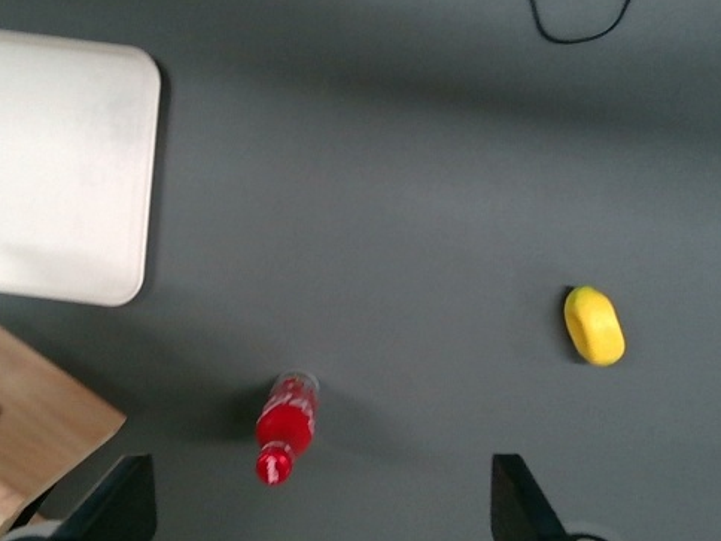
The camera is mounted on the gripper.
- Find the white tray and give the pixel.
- (x=3, y=164)
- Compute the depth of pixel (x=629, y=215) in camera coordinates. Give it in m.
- Approximately 0.628m
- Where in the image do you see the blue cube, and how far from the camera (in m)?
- Not in frame
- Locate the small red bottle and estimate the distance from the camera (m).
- (x=286, y=424), 0.508m
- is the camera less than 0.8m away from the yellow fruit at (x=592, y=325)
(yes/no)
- Yes
